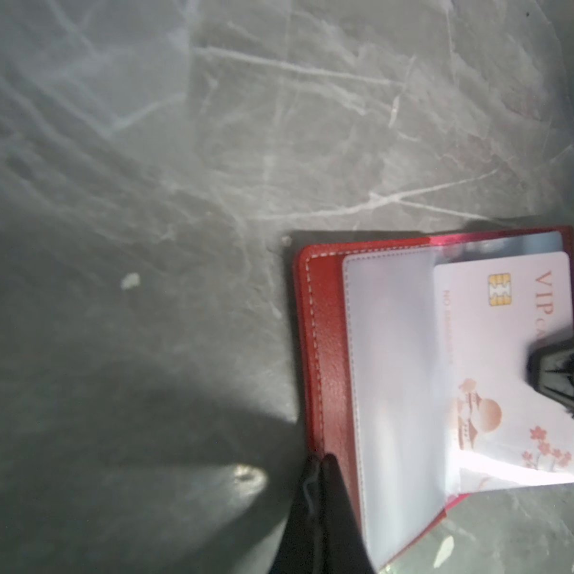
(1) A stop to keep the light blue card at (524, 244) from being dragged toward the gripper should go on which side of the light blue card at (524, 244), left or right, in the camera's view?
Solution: Left.
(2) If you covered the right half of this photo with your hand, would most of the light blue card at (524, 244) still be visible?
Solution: No.
